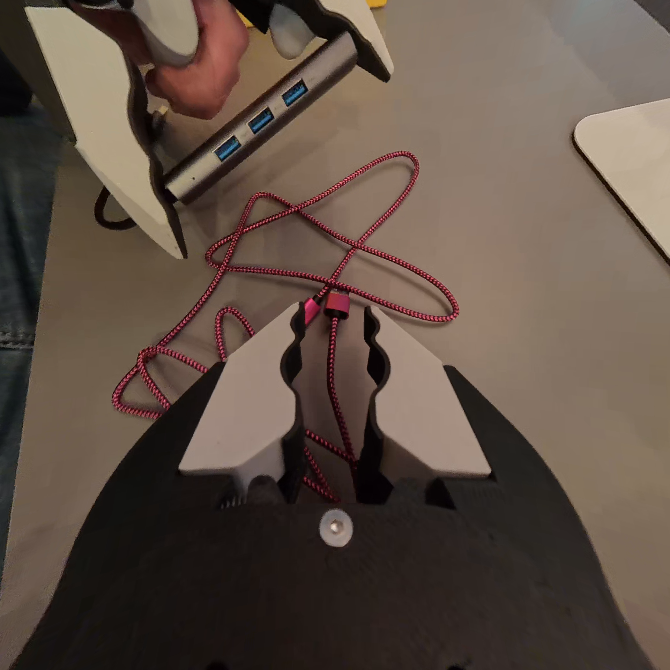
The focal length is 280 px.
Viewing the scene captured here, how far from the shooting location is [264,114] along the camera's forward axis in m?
0.131

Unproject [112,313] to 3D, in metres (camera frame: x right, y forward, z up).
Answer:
(-0.143, 0.180, 0.014)

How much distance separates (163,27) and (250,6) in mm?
48

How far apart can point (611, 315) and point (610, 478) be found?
0.322 ft

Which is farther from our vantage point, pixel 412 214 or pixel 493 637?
pixel 412 214

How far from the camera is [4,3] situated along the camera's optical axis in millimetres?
98

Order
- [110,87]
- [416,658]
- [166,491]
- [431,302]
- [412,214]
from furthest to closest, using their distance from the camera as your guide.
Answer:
[412,214] > [431,302] > [110,87] > [166,491] > [416,658]

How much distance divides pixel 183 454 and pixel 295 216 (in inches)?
7.17

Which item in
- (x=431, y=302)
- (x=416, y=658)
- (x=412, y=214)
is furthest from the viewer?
(x=412, y=214)

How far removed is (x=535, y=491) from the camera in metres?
0.059

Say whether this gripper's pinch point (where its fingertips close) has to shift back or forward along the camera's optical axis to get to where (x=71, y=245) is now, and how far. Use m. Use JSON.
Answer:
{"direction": "forward", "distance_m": 0.045}

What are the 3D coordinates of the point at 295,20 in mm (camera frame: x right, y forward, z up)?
(-21, 148, 166)

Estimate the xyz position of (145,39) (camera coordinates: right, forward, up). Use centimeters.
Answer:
(-9.7, 14.4, 15.2)

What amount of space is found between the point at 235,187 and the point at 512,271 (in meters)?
0.210

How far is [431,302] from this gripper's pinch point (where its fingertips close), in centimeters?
6.9

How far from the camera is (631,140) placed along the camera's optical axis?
22.5cm

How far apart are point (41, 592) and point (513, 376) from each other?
262 mm

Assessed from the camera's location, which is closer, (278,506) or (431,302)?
(278,506)

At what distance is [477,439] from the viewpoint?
0.228 feet

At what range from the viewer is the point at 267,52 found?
272 mm

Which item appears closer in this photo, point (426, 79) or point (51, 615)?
point (51, 615)

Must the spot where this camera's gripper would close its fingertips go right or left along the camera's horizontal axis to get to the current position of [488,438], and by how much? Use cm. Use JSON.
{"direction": "right", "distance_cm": 3.7}

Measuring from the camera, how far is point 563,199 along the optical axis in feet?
0.690

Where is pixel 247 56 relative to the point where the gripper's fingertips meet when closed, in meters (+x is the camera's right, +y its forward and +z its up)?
(-0.085, 0.118, 0.253)

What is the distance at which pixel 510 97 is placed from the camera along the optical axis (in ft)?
0.816

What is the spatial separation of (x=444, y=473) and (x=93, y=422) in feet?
0.610

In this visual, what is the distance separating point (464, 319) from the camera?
0.586 ft
